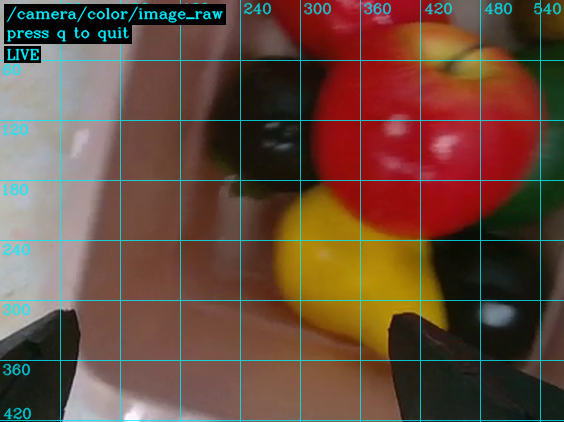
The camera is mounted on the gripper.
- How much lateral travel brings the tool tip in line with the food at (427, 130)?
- Right 0.063 meters
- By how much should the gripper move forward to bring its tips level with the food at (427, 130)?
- Roughly 0.070 meters
